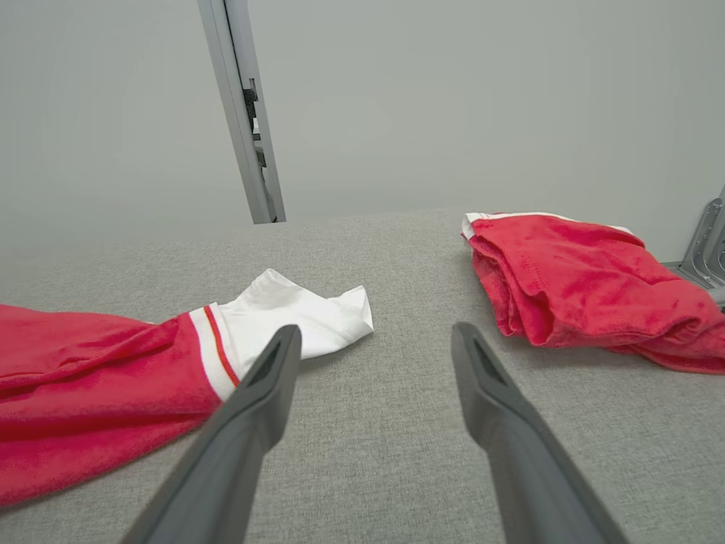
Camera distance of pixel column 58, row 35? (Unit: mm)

around 590 mm

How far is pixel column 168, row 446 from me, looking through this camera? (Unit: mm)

around 190 mm

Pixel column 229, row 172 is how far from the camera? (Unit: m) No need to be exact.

around 0.72 m

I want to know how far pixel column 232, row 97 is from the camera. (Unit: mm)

around 663 mm

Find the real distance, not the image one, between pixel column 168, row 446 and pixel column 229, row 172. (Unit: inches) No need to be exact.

around 24 in

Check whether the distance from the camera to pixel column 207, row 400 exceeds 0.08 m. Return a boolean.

true

